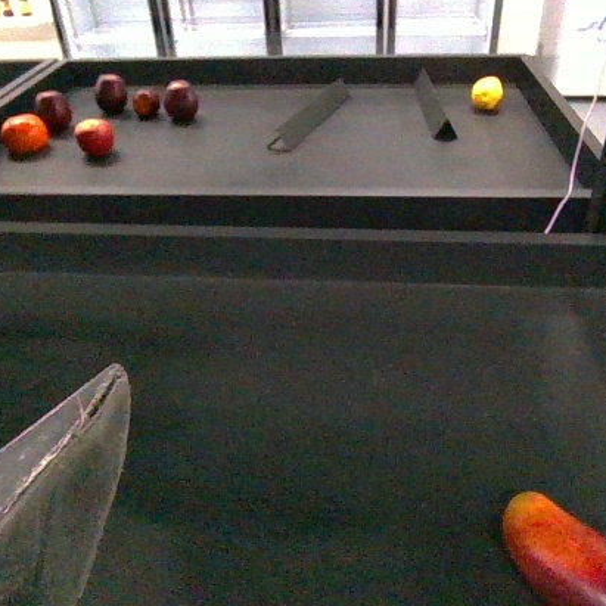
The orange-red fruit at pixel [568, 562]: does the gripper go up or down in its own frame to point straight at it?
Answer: down
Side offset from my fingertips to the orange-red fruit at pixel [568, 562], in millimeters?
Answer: 172 millimeters to the right
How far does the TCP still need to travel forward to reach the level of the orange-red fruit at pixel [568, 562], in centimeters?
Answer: approximately 18.3 centimeters
